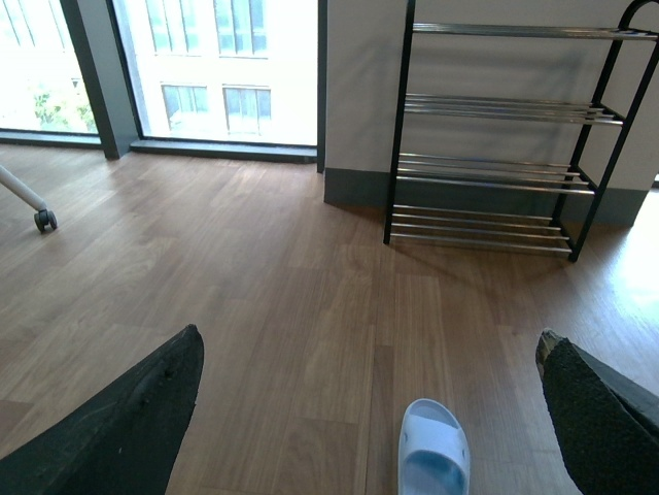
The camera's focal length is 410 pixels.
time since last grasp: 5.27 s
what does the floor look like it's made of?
it looks like wood or wood-effect planks.
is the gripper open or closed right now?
it's open
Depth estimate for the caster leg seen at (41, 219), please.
The camera is 1.17 m from the caster leg seen at (41, 219).
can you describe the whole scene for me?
it's a bright room with a brown plank floor and big windows looking out at another building. a black-framed rack with empty metal shelves stands against the wall, and a single pale slipper lies on the floor near the gripper. part of a white leg with a dark wheel shows at the left edge.
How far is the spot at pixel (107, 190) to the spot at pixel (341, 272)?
Around 0.93 m.
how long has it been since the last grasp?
5.27 s
